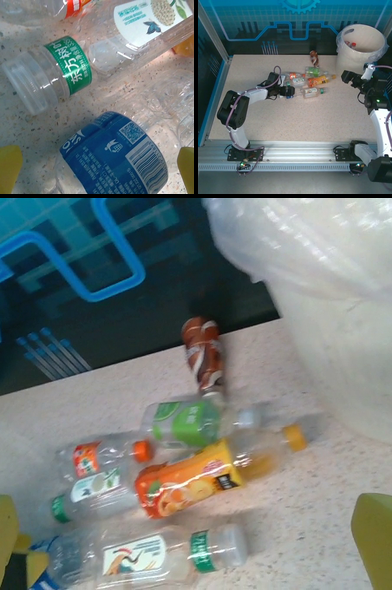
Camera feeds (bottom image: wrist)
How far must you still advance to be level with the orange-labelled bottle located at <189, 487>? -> 225 mm
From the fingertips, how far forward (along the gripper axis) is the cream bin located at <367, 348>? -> 174 mm
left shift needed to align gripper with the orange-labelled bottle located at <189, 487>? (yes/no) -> no
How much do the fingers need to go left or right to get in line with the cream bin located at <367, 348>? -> right: 141 mm
